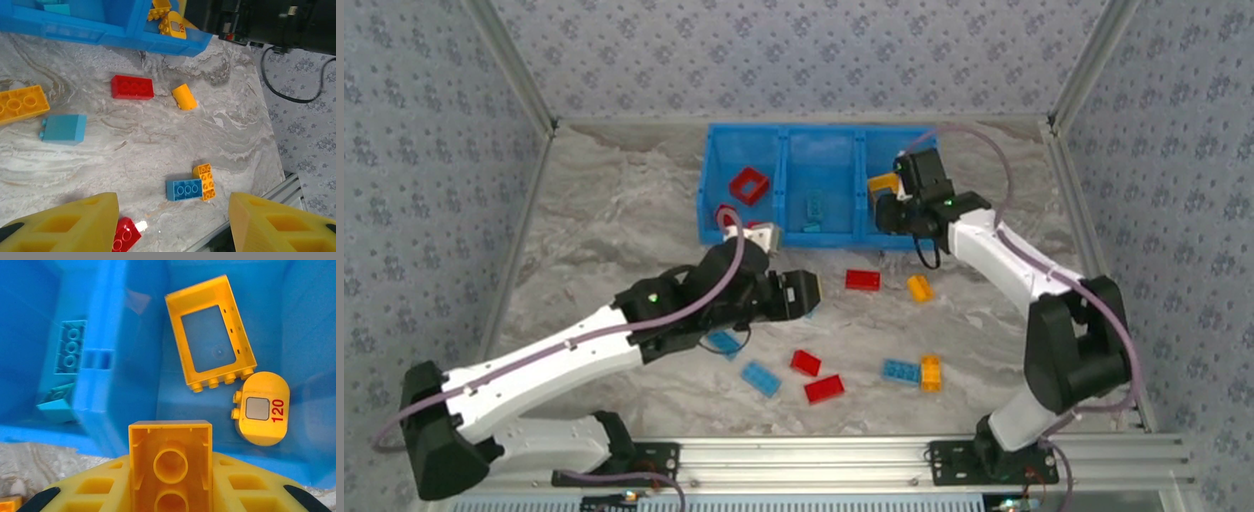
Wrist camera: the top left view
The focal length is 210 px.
- the blue lego near (184, 189) side-to-side offset from the gripper axis (centimetres): right: 2.0
- the blue lego near (184, 189) forward distance from tips along the approach axis (centimetres): 19.5
